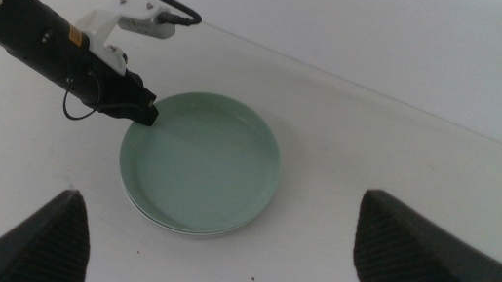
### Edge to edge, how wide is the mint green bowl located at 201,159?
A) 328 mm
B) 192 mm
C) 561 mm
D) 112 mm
B

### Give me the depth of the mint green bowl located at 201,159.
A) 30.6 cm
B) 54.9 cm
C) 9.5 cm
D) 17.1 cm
B

